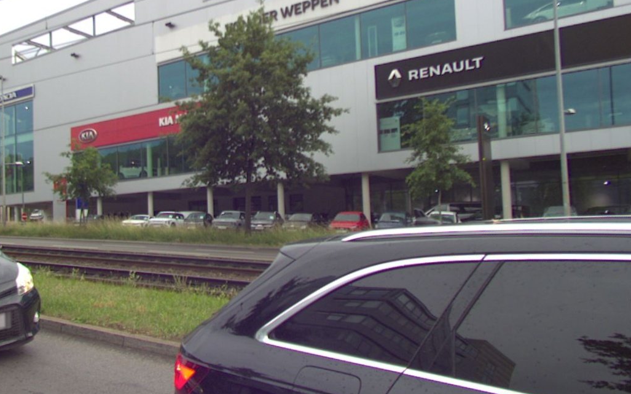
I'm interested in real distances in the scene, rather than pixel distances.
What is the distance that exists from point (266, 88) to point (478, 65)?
43.8ft

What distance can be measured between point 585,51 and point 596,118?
3.24m

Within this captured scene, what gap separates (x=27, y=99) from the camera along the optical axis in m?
53.9

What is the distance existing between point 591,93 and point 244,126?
17.1m

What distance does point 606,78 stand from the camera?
3250cm

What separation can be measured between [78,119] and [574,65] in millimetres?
37409

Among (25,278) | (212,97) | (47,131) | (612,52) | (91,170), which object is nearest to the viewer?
(25,278)

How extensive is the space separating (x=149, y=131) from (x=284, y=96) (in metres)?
19.3

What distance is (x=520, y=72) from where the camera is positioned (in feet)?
112

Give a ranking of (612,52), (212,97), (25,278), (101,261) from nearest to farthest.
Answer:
(25,278) < (101,261) < (212,97) < (612,52)

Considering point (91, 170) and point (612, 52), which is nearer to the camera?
point (612, 52)

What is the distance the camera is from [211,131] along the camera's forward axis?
2775cm

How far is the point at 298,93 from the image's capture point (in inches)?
1158

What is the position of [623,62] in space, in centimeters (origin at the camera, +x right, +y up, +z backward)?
(1415, 615, -3205)

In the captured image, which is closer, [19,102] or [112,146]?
[112,146]

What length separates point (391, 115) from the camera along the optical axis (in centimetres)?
4622

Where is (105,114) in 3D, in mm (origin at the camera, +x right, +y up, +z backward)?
(-17446, 6739, -48997)

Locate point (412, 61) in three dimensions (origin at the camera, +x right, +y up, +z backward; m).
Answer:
(5.35, 7.53, -36.57)

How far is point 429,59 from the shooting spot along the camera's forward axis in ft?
119

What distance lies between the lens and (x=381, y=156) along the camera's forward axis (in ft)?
123

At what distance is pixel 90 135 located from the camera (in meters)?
49.8

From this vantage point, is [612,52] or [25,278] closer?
[25,278]

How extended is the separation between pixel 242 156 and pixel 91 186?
11550mm
